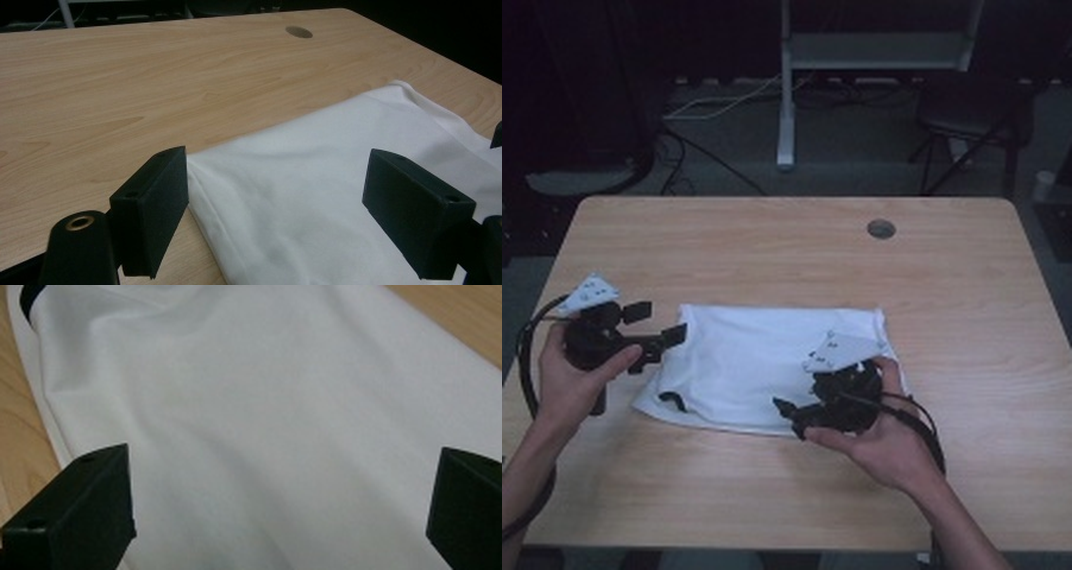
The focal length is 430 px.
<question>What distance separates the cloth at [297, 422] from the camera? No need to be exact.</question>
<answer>The z-distance from the camera to the cloth at [297, 422] is 19 cm.</answer>
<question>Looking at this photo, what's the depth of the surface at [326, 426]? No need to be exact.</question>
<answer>The camera sees the surface at [326, 426] at a depth of 19 cm.</answer>
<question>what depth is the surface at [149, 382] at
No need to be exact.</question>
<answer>The surface at [149, 382] lies at roughly 20 cm from the camera.</answer>
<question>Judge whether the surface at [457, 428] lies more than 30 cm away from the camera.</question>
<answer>no</answer>
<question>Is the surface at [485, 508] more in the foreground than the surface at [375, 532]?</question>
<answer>yes</answer>
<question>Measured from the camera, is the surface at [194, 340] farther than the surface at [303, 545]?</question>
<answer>yes</answer>
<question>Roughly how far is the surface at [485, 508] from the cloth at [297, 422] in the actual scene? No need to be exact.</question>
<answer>The segment joining the surface at [485, 508] and the cloth at [297, 422] has a length of 12 cm.</answer>
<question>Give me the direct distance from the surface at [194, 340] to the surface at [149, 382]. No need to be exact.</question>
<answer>Going straight from the surface at [194, 340] to the surface at [149, 382] covers 3 cm.</answer>
